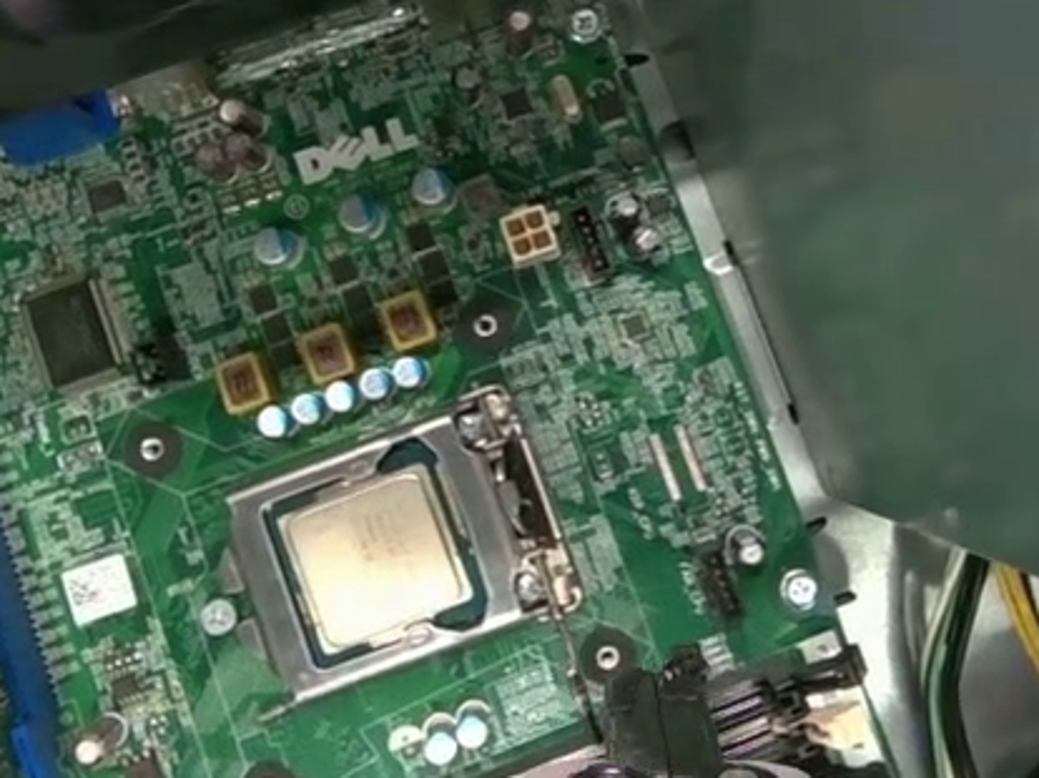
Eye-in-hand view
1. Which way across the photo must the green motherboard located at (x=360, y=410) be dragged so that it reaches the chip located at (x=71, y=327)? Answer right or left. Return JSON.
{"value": "left"}
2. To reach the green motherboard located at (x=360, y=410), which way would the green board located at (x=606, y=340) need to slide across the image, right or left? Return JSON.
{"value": "left"}
